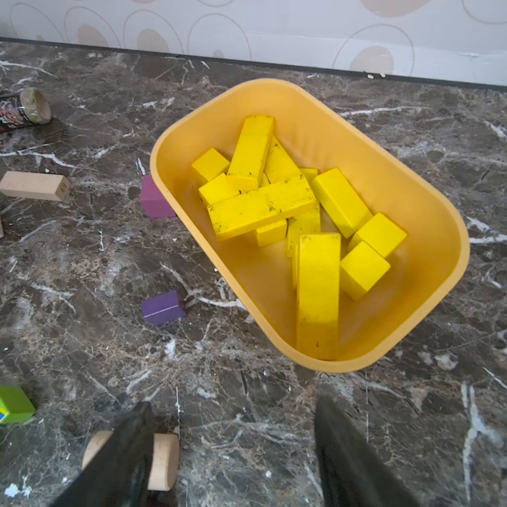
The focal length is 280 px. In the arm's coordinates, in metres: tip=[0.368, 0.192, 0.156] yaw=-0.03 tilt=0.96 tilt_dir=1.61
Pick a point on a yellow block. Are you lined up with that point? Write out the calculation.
Yellow block: pixel (334, 192)
Where the gripper would land if it went straight down: (251, 414)
Gap right in the image ≈ 0.082 m
Gap up in the image ≈ 0.170 m
Image right, in the arm's axes = (cos(yaw), sin(yaw)) = (cos(-0.03), sin(-0.03)) = (1.000, -0.030)
Image up, in the arm's axes = (-sin(yaw), cos(yaw)) = (0.030, 1.000)
Move = gap right × image right + gap up × image up = 0.082 × (1.000, -0.030) + 0.170 × (0.030, 1.000) = (0.087, 0.168) m
Goal = tip + move = (0.368, 0.192) + (0.087, 0.168) = (0.455, 0.360) m
Distance to move = √(0.087² + 0.168²) = 0.189 m
Lined up (within 0.02 m)? 0.189 ≥ 0.02, so no
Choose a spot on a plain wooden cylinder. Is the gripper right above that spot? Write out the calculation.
Plain wooden cylinder: pixel (165, 440)
Where the gripper would land if it went straight down: (251, 414)
Gap right in the image ≈ -0.059 m
Gap up in the image ≈ -0.016 m
Image right, in the arm's axes = (cos(yaw), sin(yaw)) = (cos(-0.03), sin(-0.03)) = (1.000, -0.030)
Image up, in the arm's axes = (-sin(yaw), cos(yaw)) = (0.030, 1.000)
Move = gap right × image right + gap up × image up = -0.059 × (1.000, -0.030) + (-0.016) × (0.030, 1.000) = (-0.059, -0.014) m
Goal = tip + move = (0.368, 0.192) + (-0.059, -0.014) = (0.309, 0.178) m
Distance to move = √((-0.059)² + (-0.014)²) = 0.061 m
Lined up (within 0.02 m)? 0.061 ≥ 0.02, so no
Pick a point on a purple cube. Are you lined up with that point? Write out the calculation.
Purple cube: pixel (163, 309)
Where the gripper would land if it went straight down: (251, 414)
Gap right in the image ≈ -0.069 m
Gap up in the image ≈ 0.070 m
Image right, in the arm's axes = (cos(yaw), sin(yaw)) = (cos(-0.03), sin(-0.03)) = (1.000, -0.030)
Image up, in the arm's axes = (-sin(yaw), cos(yaw)) = (0.030, 1.000)
Move = gap right × image right + gap up × image up = -0.069 × (1.000, -0.030) + 0.070 × (0.030, 1.000) = (-0.067, 0.072) m
Goal = tip + move = (0.368, 0.192) + (-0.067, 0.072) = (0.301, 0.264) m
Distance to move = √((-0.067)² + 0.072²) = 0.098 m
Lined up (within 0.02 m)? 0.098 ≥ 0.02, so no
